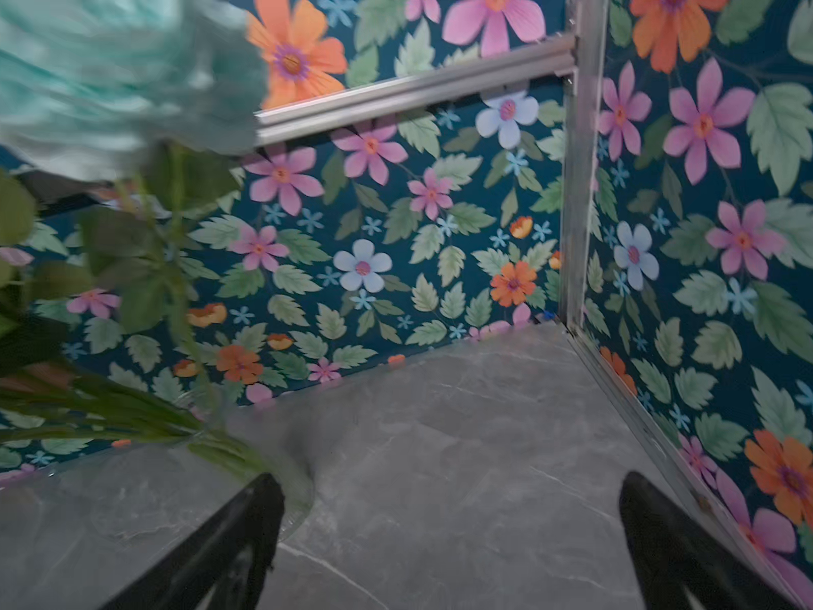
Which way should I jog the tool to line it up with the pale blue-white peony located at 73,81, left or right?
Hmm, left.
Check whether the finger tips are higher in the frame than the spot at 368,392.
No.
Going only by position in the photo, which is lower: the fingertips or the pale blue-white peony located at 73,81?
In the photo, the fingertips appear lower than the pale blue-white peony located at 73,81.
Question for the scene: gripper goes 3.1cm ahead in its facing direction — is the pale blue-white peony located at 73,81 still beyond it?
Yes
